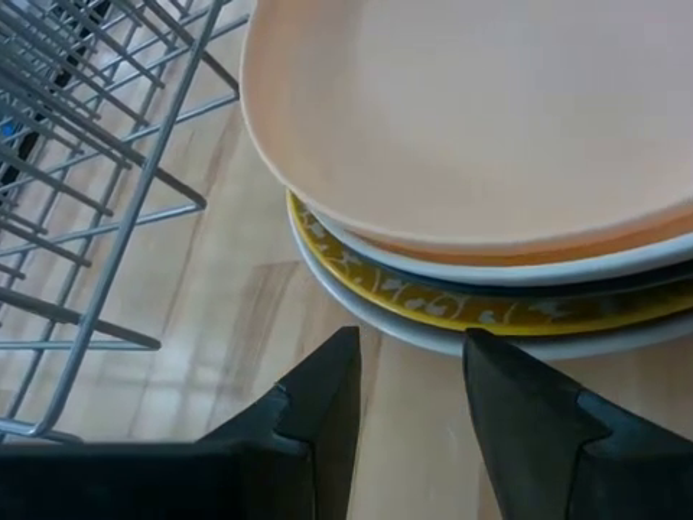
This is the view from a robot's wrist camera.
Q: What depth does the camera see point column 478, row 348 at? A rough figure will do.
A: Around 9 cm.
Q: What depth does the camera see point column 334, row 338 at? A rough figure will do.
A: Around 10 cm.
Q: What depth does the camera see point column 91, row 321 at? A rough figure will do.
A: Around 16 cm.
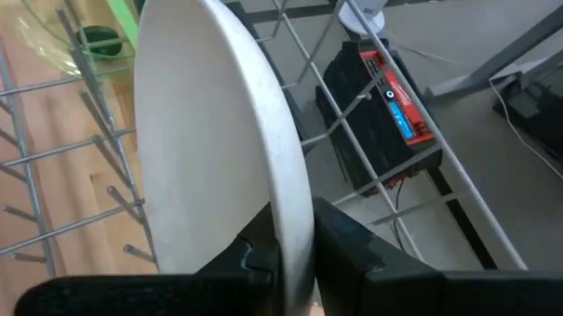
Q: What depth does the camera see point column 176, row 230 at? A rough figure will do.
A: Around 19 cm.
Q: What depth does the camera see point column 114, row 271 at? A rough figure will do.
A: Around 26 cm.
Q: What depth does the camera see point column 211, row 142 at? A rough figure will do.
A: Around 17 cm.
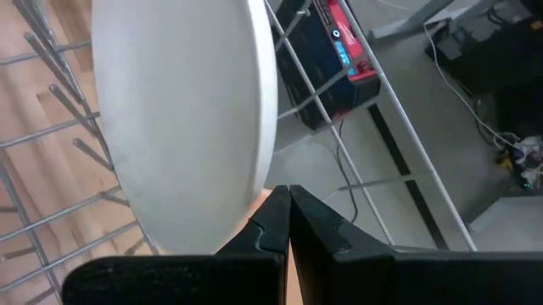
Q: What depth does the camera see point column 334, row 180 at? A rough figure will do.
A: Around 138 cm.
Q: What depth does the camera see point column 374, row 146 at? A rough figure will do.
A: Around 148 cm.
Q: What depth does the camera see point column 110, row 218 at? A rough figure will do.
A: Around 25 cm.
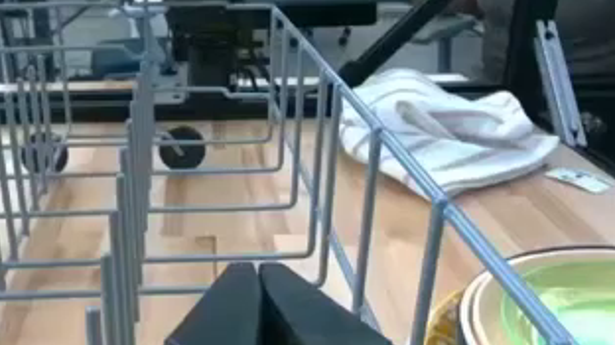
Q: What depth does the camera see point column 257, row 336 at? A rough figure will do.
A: Around 8 cm.
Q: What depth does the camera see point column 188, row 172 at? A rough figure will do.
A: Around 52 cm.
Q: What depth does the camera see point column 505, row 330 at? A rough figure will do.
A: Around 28 cm.
